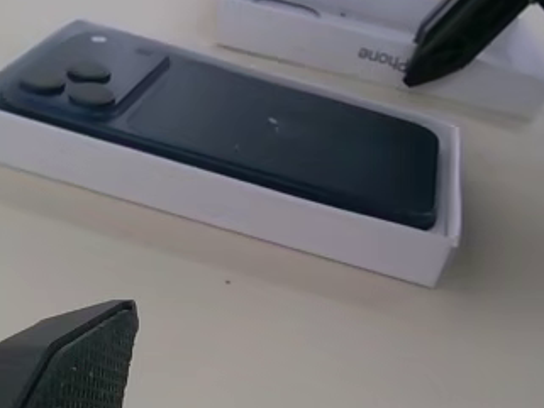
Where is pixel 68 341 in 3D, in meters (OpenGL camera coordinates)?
(-0.024, -0.016, -0.080)

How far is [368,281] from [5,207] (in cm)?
12.8

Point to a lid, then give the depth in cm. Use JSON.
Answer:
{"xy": [324, 2], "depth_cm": 45.5}

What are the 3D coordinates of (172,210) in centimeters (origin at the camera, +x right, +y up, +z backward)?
(-3.5, -0.3, -23.8)

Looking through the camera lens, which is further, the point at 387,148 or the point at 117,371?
the point at 387,148

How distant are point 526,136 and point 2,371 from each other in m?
0.36

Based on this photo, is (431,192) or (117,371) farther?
(431,192)

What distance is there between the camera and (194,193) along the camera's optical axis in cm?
23.1

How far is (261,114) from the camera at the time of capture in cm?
26.2

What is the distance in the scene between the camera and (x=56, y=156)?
235mm

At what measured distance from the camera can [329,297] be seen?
23.0 centimetres

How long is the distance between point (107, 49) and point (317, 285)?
0.13 metres

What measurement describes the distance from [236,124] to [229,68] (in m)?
0.05

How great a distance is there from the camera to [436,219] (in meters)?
0.24

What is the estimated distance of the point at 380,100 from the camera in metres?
0.37

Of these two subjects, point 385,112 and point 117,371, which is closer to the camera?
point 117,371

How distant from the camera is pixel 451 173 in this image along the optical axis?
264mm

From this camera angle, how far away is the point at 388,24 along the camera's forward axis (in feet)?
1.49
